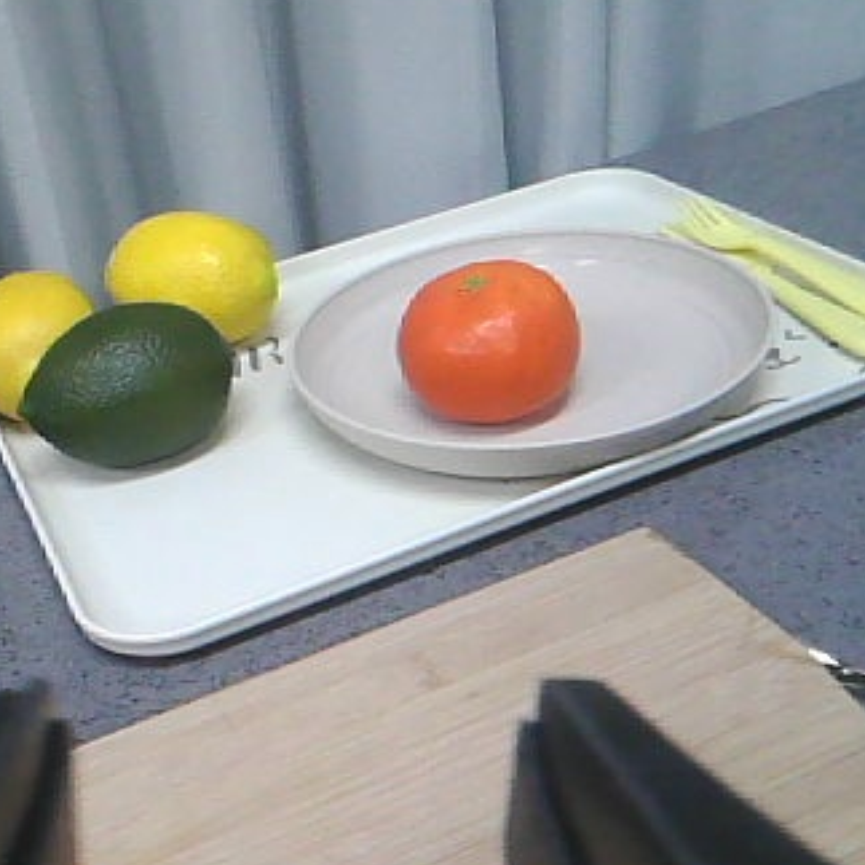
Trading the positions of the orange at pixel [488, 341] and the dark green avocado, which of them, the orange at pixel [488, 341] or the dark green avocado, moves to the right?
The dark green avocado
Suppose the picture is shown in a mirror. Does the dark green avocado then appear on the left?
No
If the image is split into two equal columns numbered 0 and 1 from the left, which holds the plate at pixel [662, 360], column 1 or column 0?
Column 1
